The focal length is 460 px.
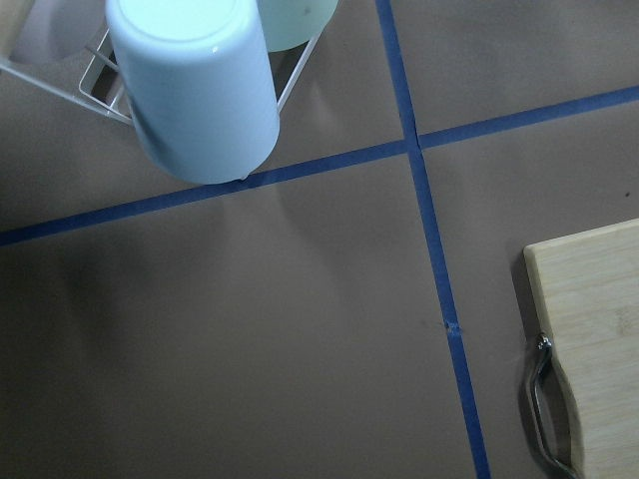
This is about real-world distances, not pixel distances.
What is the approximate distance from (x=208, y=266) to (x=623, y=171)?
29.9 cm

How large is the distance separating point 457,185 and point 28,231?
312mm

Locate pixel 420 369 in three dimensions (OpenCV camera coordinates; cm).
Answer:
(7.3, 9.2, 33.2)

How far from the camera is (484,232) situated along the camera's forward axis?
0.326 meters

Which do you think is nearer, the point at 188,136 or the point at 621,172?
the point at 188,136

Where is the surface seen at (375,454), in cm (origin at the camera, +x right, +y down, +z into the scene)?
(4.1, 15.5, 33.6)

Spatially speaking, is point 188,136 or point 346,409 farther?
point 346,409

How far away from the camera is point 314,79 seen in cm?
32.7

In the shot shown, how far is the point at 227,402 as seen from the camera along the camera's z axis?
33.8 cm

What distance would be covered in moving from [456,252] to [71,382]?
296 mm

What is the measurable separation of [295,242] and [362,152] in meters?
0.081

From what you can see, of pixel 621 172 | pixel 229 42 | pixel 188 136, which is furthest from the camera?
pixel 621 172

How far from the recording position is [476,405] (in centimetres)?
33.2

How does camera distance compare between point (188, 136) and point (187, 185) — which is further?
point (187, 185)

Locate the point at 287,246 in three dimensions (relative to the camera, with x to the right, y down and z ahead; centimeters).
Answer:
(-2.3, 0.4, 33.2)

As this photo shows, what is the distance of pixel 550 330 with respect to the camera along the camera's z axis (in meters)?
0.314

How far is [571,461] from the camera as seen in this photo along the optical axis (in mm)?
328

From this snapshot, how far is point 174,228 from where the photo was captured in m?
0.334

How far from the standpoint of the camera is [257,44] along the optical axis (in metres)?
0.189

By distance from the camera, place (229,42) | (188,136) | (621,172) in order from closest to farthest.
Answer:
(229,42), (188,136), (621,172)

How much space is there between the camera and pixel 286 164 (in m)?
0.330

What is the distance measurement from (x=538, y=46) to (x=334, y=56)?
14.0 cm

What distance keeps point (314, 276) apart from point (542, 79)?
0.689ft
